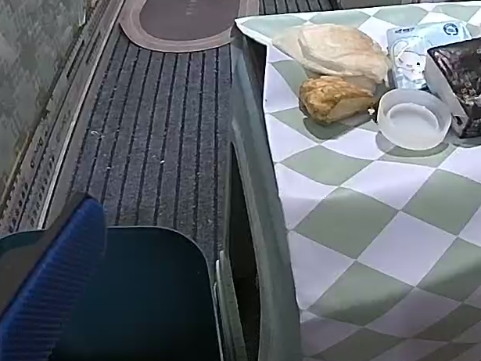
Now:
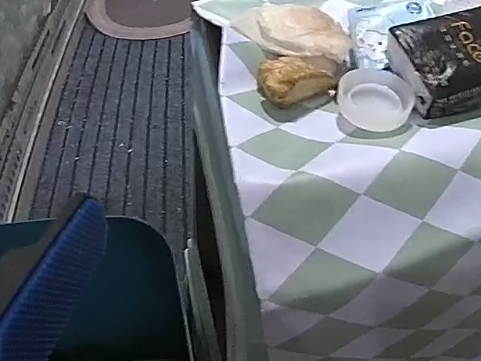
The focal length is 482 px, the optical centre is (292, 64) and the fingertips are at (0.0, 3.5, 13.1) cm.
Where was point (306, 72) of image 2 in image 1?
[347, 91]
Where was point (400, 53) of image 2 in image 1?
[437, 74]
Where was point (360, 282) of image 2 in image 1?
[395, 295]
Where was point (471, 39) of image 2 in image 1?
out of view
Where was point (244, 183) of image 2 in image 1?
[287, 198]
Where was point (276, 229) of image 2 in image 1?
[318, 243]
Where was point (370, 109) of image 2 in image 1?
[408, 128]
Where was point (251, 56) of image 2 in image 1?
[294, 75]
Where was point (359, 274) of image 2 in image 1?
[395, 287]
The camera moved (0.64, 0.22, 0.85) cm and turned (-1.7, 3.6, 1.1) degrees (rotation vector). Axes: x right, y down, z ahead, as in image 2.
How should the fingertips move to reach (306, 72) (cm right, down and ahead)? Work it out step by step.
Same point in image 1: (347, 91)
Lens distortion: small
Without the rotation = (347, 91) rotated by (1.7, -3.6, -1.1) degrees = (317, 76)
Shift in x = 317 - 306 = 11 px
Pixels from centre = 317 - 292 = 25 px
Depth = (focal length * move right - pixels from centre * move ahead) / shift = (482 * 0.64 - 25 * 0.85) / 11 = (308.48 - 21.25) / 11 = 287.23 / 11 = 26.1 cm
Right of the camera = (x - centre x) * depth / focal length = (306 - 292) * 26.1 / 482 = 0.8 cm
Down from the camera = (y - centre y) * depth / focal length = (72 - 64) * 26.1 / 482 = 0.4 cm
From the fingertips = (right, down, depth) - fingertips = (0.8, 0.4, 26.1) - (0.0, 3.5, 13.1) = (0.8, -3.1, 13.0) cm
Between the fingers? no
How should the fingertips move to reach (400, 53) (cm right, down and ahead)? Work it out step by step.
Same point in image 1: (437, 74)
Lens distortion: small
Without the rotation = (437, 74) rotated by (1.7, -3.6, -1.1) degrees = (405, 57)
Shift in x = 405 - 400 = 5 px, too small to triangulate
Estimated depth: about 26.1 cm
Right of the camera: about 6.0 cm
Down from the camera: about -0.6 cm
From the fingertips = (right, down, depth) - fingertips = (6.0, -0.6, 26.1) - (0.0, 3.5, 13.1) = (6.0, -4.1, 13.0) cm
Between the fingers? no
